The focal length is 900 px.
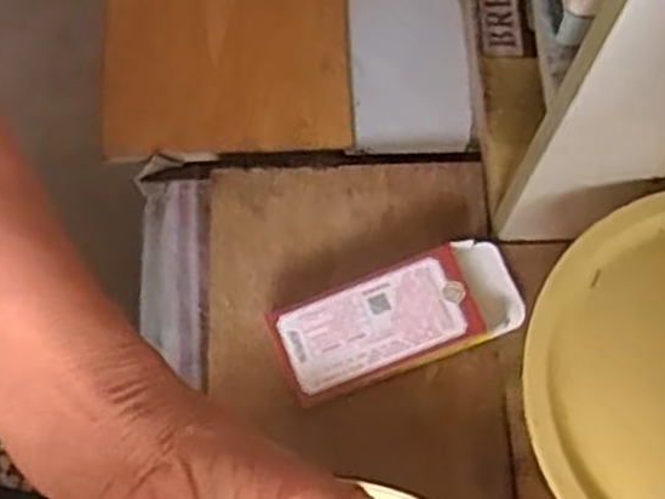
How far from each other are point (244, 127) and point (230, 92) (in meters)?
0.029

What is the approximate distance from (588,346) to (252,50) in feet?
1.027

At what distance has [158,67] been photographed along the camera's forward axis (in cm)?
63.8

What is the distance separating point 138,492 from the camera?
26.0 cm

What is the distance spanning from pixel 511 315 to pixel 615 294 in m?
0.089

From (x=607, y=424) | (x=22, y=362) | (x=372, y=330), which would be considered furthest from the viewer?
(x=372, y=330)

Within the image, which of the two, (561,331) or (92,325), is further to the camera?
(561,331)

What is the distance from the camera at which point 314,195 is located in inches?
22.96

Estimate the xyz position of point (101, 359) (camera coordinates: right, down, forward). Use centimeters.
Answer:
(-7.2, 3.4, 27.6)

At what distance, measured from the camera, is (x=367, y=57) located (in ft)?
2.130

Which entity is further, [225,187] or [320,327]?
[225,187]

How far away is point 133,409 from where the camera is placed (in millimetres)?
269

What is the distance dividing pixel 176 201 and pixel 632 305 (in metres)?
0.295

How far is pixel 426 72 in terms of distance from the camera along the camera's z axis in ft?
2.067

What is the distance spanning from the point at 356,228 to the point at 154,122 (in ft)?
0.523

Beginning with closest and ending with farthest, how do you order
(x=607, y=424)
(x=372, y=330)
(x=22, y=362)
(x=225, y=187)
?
1. (x=22, y=362)
2. (x=607, y=424)
3. (x=372, y=330)
4. (x=225, y=187)

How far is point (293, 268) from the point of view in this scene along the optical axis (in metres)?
0.567

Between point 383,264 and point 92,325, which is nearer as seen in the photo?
point 92,325

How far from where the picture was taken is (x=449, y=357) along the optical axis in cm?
54.7

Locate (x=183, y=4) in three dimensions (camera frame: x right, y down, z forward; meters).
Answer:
(-0.111, -0.182, 0.663)

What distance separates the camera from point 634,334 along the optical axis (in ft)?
1.490

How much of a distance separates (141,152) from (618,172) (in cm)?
31.0

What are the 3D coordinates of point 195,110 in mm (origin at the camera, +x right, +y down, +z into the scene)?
(-94, -95, 614)
